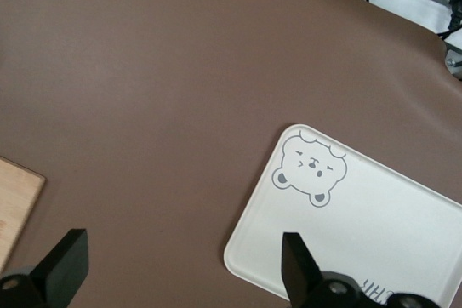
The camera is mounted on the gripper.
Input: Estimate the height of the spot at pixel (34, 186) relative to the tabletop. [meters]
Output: 0.016 m
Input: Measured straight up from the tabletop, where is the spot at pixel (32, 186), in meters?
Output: 0.016 m
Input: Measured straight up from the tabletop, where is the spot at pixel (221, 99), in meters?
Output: 0.000 m
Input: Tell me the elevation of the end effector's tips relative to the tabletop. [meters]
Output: 0.371 m
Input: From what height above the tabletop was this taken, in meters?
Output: 0.537 m
